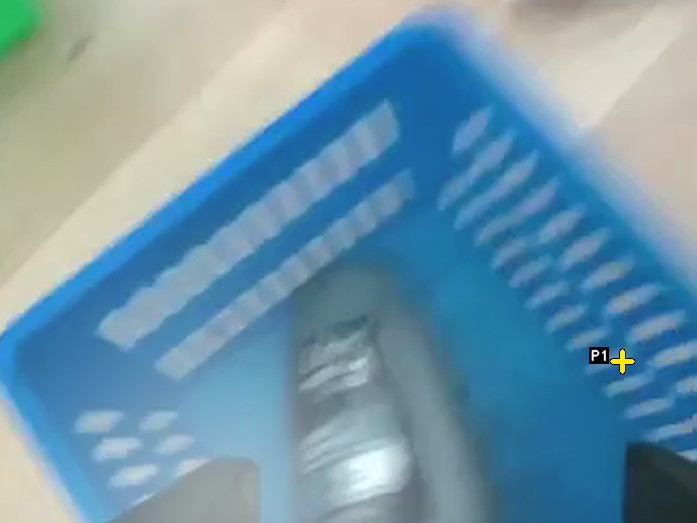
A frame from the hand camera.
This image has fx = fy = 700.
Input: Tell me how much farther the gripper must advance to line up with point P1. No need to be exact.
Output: 5 cm
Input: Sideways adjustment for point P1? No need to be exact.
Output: right: 5 cm
